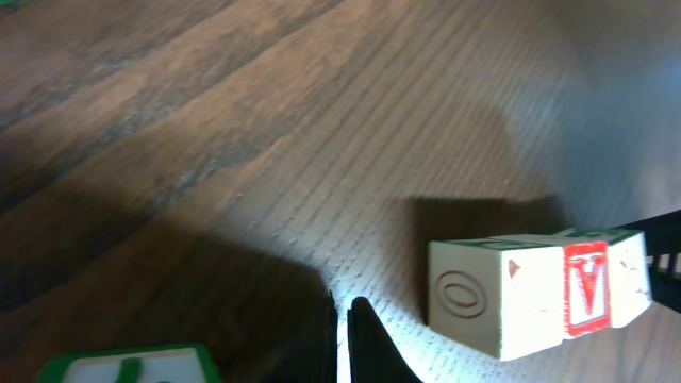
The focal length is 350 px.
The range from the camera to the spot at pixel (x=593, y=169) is 177 mm.
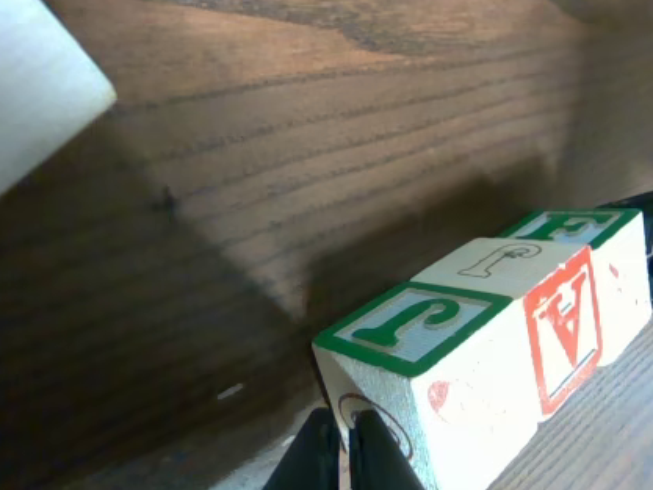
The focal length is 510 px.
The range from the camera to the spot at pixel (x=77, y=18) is 75 mm.
